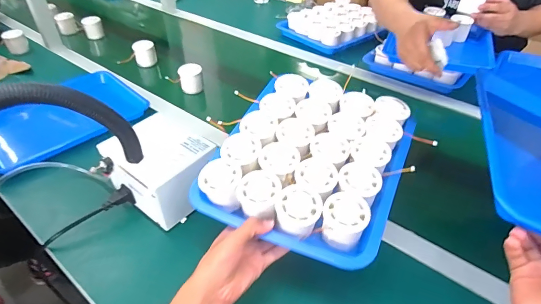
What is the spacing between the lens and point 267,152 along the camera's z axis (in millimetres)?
533

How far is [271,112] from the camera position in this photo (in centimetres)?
58.9

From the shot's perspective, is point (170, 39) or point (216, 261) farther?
point (170, 39)

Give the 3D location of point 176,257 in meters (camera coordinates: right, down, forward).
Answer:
(-0.160, 0.180, 0.635)

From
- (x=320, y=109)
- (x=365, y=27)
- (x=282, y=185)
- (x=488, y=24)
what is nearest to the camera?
(x=282, y=185)

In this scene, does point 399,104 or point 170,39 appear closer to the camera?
point 399,104

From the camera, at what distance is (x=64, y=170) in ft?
2.422

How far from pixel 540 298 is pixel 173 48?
1.421 meters

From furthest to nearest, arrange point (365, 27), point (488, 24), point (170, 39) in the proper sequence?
point (170, 39)
point (365, 27)
point (488, 24)

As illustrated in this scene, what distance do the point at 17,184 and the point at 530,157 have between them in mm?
920

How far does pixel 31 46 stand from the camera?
1106 millimetres

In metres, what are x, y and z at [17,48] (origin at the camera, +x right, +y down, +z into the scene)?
(-0.742, -0.303, 1.092)

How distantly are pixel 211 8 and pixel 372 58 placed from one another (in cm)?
77.1

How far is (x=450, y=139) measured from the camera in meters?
0.880

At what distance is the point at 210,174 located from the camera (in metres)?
0.501

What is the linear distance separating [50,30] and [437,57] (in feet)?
3.470

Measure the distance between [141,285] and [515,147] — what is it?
0.697 m

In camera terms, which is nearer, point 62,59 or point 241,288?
point 241,288

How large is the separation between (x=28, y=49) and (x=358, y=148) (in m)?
1.065

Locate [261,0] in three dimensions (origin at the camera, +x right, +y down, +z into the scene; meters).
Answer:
(-0.036, -0.584, 1.435)

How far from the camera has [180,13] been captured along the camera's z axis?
138.7 cm

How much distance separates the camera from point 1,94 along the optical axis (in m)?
0.423

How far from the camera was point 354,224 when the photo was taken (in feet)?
1.495
